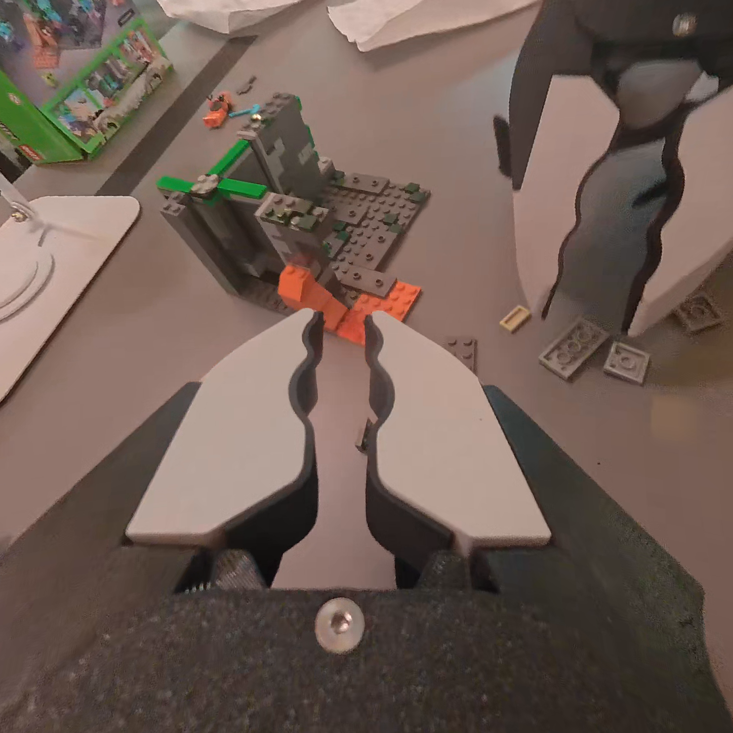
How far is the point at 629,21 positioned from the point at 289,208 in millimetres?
143

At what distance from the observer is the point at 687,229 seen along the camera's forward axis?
5.85 inches

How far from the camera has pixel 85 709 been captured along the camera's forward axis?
1.68 inches

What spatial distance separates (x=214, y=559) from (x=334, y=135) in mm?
364

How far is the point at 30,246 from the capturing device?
34.8cm

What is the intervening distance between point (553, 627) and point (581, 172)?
15.9cm

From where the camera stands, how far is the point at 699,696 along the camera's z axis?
0.170ft

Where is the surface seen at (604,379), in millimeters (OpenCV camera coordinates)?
(112, 5, 201)

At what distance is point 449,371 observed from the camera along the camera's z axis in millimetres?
100

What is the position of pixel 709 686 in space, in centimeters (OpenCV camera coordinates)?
(4.0, 3.7, 5.3)

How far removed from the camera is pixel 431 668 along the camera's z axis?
4.8 cm

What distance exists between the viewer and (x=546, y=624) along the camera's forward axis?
0.053 meters

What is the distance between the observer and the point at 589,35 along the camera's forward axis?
0.457 ft

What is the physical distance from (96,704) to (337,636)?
2.7 cm

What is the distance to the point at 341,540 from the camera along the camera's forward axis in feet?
0.624

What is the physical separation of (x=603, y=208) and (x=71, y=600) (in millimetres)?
293

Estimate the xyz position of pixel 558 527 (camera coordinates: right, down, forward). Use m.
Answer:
(0.030, 0.025, 0.068)
